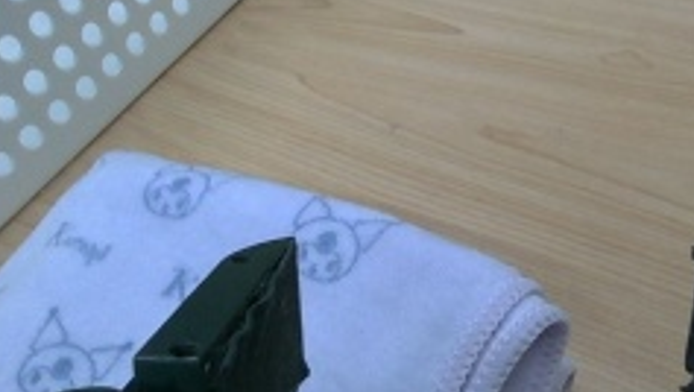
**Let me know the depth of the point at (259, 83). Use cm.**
29.3

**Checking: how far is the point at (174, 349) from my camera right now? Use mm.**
71

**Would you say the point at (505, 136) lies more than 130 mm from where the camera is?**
yes

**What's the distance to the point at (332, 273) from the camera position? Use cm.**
16.5

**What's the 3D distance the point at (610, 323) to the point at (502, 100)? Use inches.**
4.2

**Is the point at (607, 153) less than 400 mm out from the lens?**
yes

